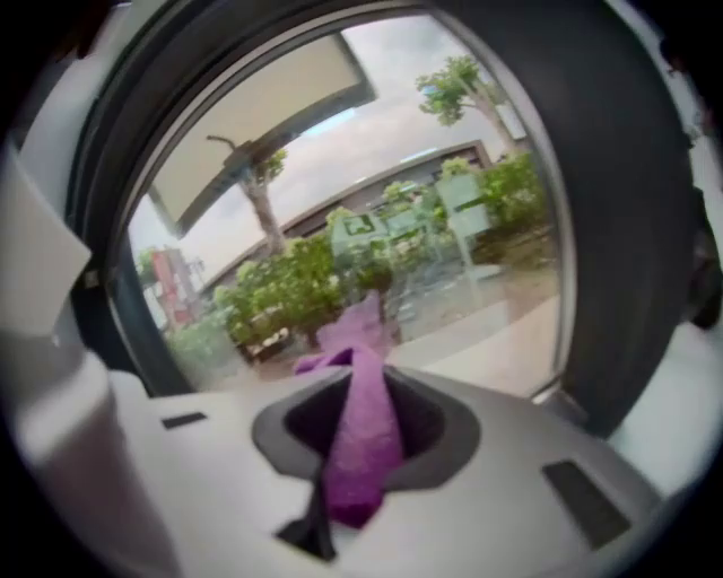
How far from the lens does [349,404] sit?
8.7cm

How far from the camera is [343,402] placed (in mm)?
89

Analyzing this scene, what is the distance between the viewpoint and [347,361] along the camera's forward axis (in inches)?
4.49

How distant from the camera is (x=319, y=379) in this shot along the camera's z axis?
0.081m

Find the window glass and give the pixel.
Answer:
[372, 213]

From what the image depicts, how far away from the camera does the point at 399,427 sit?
0.261 feet

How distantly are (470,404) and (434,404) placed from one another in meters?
0.014

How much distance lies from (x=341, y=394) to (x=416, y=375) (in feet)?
0.143

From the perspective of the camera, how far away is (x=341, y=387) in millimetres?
87

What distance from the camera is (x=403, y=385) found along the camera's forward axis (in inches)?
3.11

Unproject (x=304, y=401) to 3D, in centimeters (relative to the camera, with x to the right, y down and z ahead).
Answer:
(-2.5, 4.9, 6.2)

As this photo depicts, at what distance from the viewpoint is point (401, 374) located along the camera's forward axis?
0.090 meters

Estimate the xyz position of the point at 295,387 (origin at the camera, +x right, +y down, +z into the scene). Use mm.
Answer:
(-33, 48, 71)
